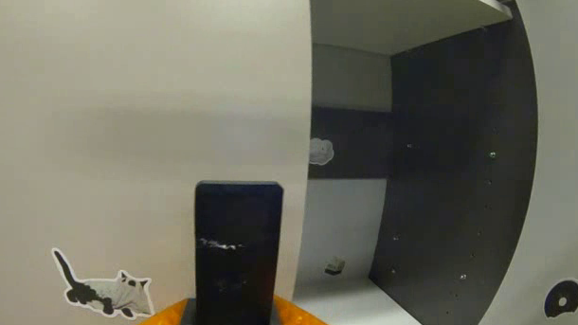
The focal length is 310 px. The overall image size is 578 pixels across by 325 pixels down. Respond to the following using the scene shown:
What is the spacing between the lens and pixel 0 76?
93 millimetres

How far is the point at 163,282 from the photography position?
0.131m

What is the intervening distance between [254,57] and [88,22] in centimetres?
8.2

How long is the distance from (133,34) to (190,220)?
101mm

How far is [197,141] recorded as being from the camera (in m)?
0.125

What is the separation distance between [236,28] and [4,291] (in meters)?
0.218

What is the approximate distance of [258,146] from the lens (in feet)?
0.436

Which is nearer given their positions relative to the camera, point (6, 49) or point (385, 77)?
point (6, 49)

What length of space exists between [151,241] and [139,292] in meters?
0.036

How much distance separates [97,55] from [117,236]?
3.83 inches

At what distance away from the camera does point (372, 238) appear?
49.2cm

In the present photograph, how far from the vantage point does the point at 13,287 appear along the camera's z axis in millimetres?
107

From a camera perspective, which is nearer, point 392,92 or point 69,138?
point 69,138

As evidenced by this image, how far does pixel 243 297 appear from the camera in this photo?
107mm

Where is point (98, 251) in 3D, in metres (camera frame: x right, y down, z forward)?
(-0.090, 0.051, 0.120)

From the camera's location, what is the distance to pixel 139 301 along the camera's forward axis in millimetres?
129

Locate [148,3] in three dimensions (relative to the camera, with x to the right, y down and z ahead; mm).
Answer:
(-61, -85, 111)

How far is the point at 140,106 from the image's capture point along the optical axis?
117 mm

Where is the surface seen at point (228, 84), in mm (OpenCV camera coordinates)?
(-25, -39, 126)

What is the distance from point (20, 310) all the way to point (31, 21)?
19.6 cm
